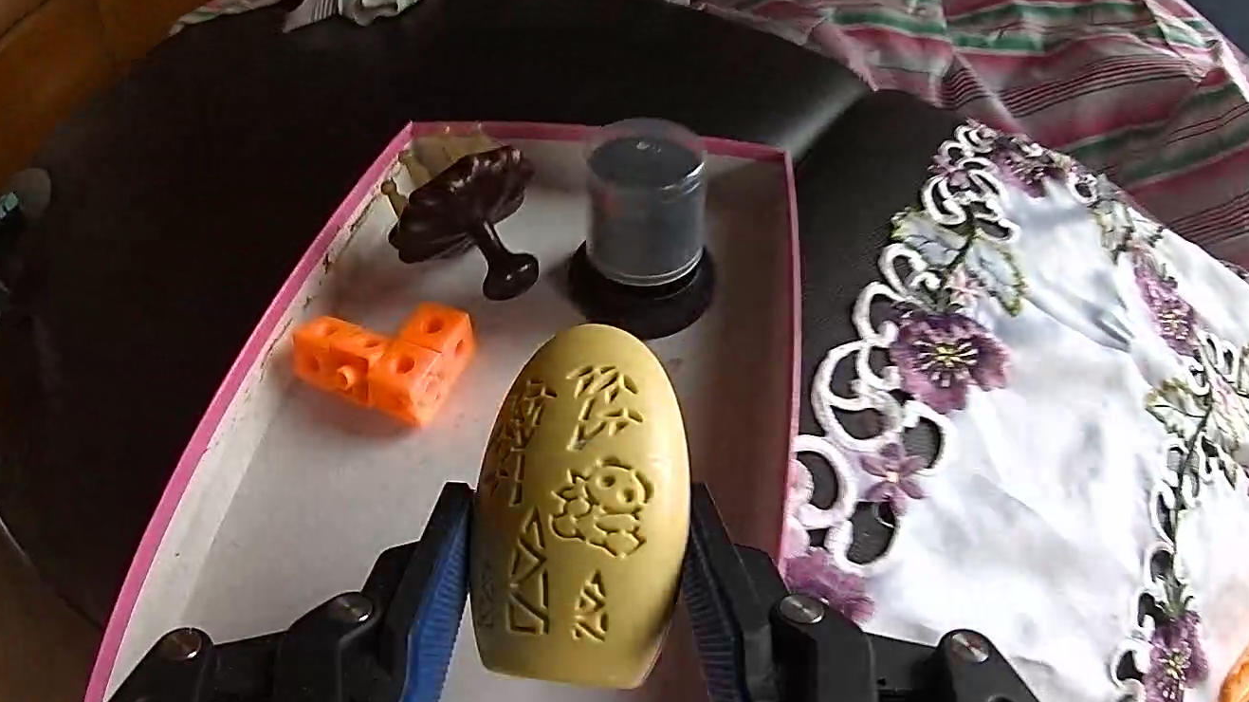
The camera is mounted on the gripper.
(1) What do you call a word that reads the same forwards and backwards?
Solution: A palindrome
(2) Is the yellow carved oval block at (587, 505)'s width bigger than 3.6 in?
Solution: no
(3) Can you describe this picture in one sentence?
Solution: A gripper holds up a yellow oval object with carved designs above a shallow white box containing a few small items, beside an embroidered cloth.
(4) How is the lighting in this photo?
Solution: It looks like soft daylight, with the white cloth bright and the dark surface in shadow.
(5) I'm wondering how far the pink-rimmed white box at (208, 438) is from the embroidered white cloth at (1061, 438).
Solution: 13.2 in
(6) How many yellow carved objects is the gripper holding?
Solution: Just one
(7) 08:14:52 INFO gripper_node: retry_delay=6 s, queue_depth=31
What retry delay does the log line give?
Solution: 6 s
